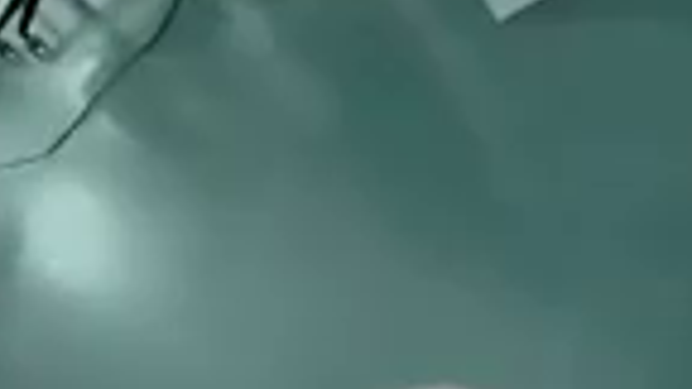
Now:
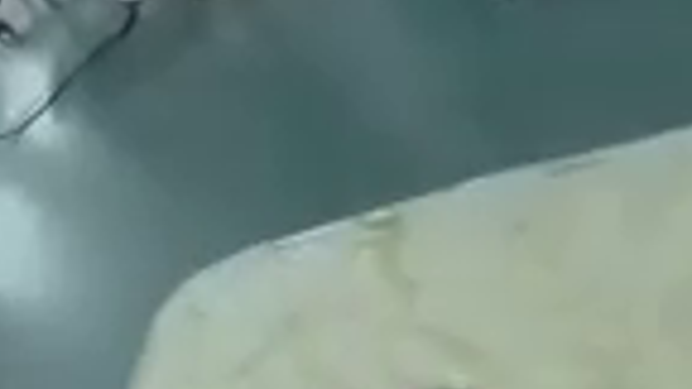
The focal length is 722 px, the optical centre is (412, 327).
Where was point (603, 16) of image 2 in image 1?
[607, 42]
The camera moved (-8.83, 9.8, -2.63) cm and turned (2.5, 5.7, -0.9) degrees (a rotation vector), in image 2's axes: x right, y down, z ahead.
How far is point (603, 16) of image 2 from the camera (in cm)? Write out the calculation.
In image 1: (607, 42)
Lens distortion: too large to triangulate
Estimated depth ≈ 85.6 cm
